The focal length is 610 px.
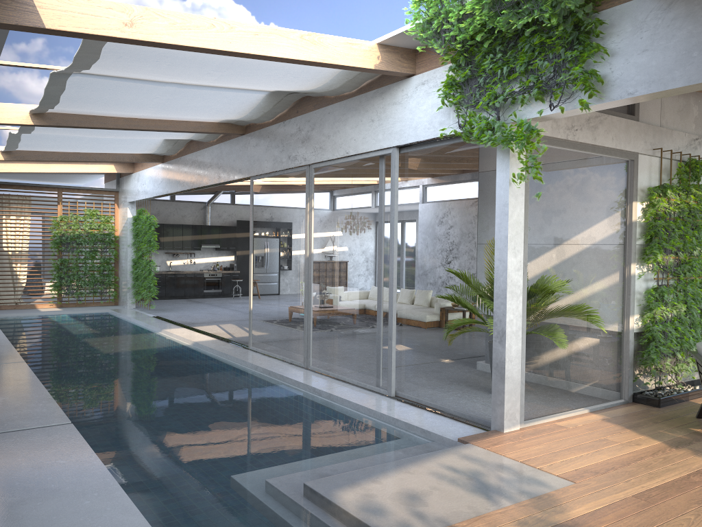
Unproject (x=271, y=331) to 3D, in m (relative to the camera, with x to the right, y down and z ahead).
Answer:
(-1.19, 1.01, 9.05)

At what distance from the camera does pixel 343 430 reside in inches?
222

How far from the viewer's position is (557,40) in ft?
15.1

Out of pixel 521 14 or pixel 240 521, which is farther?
pixel 521 14

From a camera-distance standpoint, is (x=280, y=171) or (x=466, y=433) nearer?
(x=466, y=433)

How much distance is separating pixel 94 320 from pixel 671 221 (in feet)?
38.3

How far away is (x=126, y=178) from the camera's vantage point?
15767mm

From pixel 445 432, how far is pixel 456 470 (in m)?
1.00

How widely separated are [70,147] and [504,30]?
9096 mm

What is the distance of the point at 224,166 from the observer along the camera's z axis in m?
10.5

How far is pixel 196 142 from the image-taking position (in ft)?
38.1

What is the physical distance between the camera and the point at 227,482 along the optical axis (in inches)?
171

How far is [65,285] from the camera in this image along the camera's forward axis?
1552cm

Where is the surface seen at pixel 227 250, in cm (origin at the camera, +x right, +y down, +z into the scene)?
(-405, -42, 2003)

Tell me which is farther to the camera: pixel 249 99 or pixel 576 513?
pixel 249 99

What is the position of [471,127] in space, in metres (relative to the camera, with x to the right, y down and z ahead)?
(1.09, -1.23, 5.51)

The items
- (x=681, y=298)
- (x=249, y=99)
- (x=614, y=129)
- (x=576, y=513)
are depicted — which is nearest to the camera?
(x=576, y=513)

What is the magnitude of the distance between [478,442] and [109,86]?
18.5ft

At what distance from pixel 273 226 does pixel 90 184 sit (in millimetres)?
9141

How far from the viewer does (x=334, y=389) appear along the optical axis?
7.02 m

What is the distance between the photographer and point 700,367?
5740 millimetres

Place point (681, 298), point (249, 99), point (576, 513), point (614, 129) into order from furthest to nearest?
point (249, 99) > point (681, 298) > point (614, 129) > point (576, 513)

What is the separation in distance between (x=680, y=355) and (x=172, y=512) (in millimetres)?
5518
